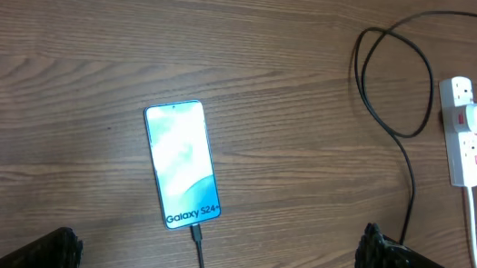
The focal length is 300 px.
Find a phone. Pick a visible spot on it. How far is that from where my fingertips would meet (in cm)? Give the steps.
Where the fingertips would meet: pixel (219, 245), depth ~ 9.5 cm
Phone: pixel (173, 120), depth ~ 37.9 cm
Forward = object depth - fingertip depth = 37.9 - 9.5 = 28.4 cm
Right of the fingertips ~ -6.1 cm
Down from the fingertips ~ -5.9 cm
Total distance = sqrt(forward**2 + right**2 + down**2) = sqrt(28.4**2 + (-6.1)**2 + (-5.9)**2) = 29.6 cm
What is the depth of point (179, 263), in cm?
37.8
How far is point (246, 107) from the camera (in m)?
0.426
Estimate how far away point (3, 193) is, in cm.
31.9
